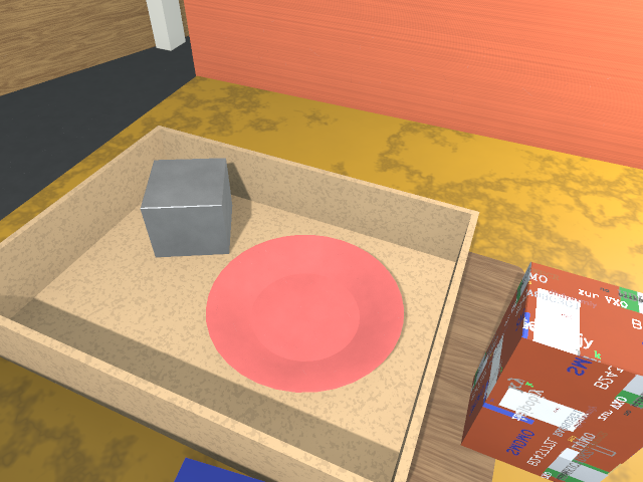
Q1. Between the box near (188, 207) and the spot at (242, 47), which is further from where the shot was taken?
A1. the spot at (242, 47)

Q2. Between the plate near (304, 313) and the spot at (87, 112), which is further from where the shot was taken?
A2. the spot at (87, 112)

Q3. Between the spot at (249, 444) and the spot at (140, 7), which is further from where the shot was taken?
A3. the spot at (140, 7)

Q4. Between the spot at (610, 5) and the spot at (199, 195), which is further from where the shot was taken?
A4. the spot at (610, 5)

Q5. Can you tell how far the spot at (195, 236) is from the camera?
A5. about 502 mm

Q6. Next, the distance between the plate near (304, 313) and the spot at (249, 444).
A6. about 167 mm

